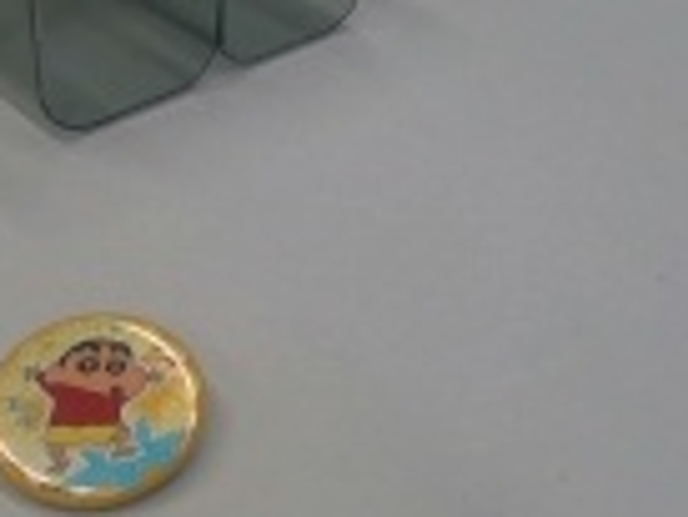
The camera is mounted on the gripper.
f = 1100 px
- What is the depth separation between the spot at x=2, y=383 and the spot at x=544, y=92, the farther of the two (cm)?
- 12.9 cm
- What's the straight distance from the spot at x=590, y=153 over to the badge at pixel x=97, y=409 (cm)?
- 16.7 cm
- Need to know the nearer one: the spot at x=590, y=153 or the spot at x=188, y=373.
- The spot at x=188, y=373
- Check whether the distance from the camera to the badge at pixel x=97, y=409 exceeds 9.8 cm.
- Yes
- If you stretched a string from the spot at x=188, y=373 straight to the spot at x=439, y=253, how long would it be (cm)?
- 8.1 cm
